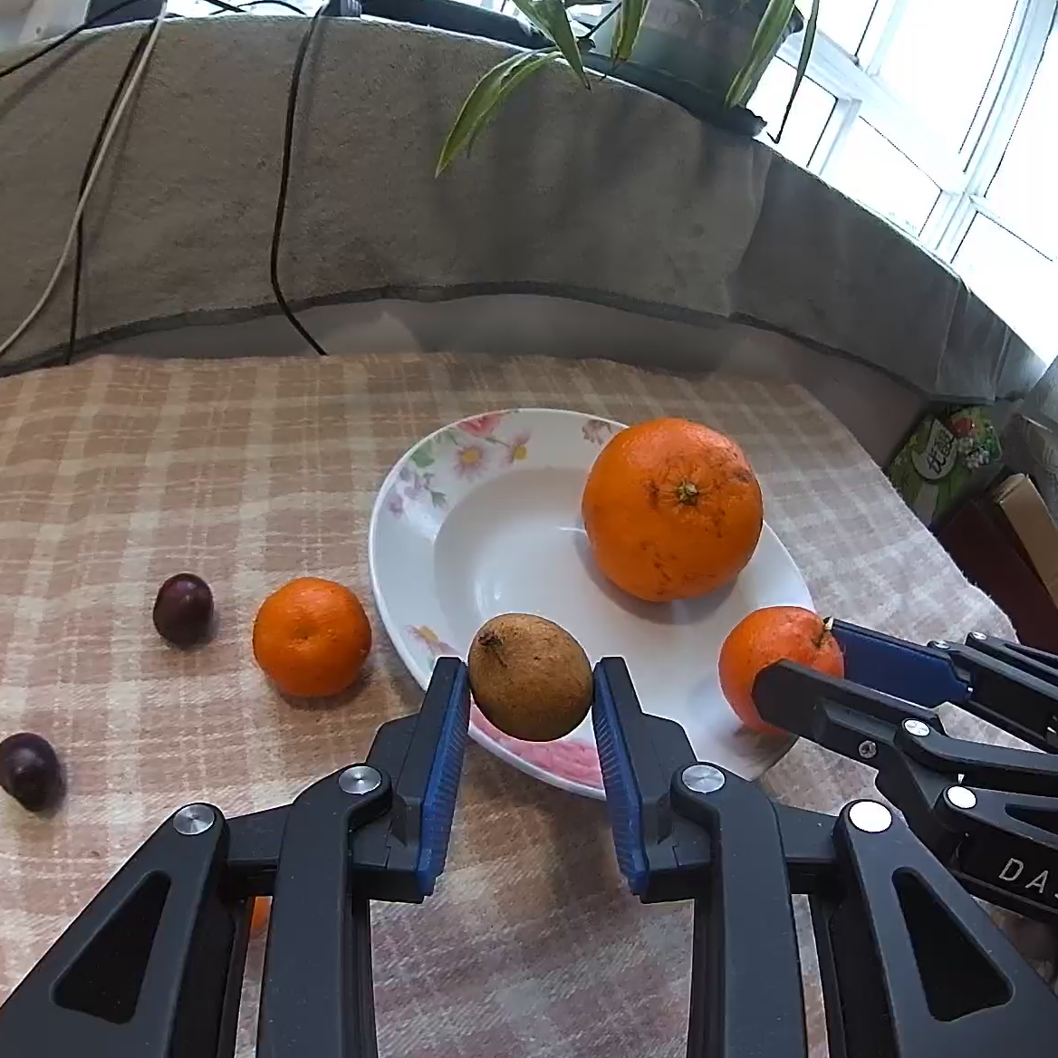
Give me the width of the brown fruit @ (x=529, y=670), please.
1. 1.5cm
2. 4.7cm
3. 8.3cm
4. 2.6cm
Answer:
4
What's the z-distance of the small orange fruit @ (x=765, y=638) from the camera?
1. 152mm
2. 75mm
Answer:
1
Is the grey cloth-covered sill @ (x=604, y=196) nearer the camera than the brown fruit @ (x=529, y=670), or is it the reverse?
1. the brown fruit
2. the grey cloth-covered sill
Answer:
1
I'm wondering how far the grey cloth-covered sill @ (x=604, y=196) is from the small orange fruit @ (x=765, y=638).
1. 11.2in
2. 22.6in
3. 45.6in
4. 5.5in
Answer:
1
